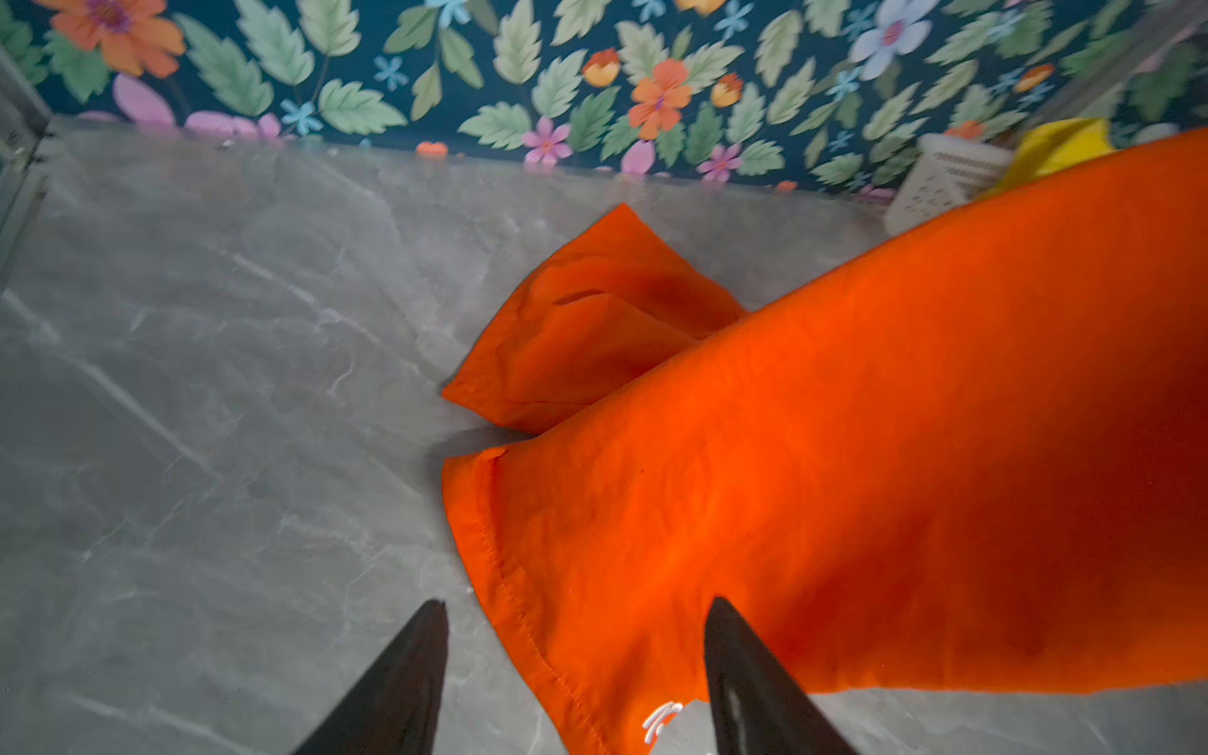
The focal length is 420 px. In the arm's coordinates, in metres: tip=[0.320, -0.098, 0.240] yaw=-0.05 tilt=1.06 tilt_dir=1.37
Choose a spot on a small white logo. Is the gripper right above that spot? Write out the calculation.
Small white logo: pixel (659, 719)
Spot straight below the gripper: (490, 659)
Error right in the image ≈ 0.091 m
Error up in the image ≈ -0.030 m
Image right, in the arm's axes = (cos(yaw), sin(yaw)) = (cos(-0.05), sin(-0.05)) = (0.999, -0.050)
Image up, in the arm's axes = (-sin(yaw), cos(yaw)) = (0.050, 0.999)
Move = error right × image right + error up × image up = 0.091 × (0.999, -0.050) + (-0.030) × (0.050, 0.999) = (0.089, -0.035) m
Target = tip + move = (0.320, -0.098) + (0.089, -0.035) = (0.409, -0.133) m
Length of the move = √(0.089² + (-0.035)²) = 0.096 m
Lined up (within 0.02 m)? 0.096 ≥ 0.02, so no
